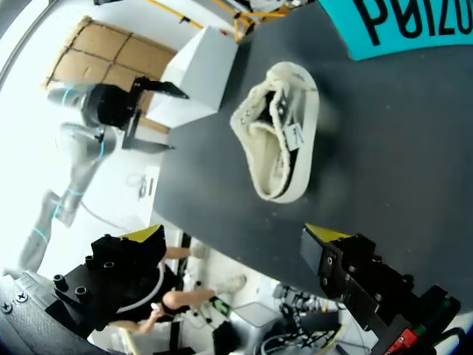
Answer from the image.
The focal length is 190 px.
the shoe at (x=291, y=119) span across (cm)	13
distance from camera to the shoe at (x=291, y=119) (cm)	26
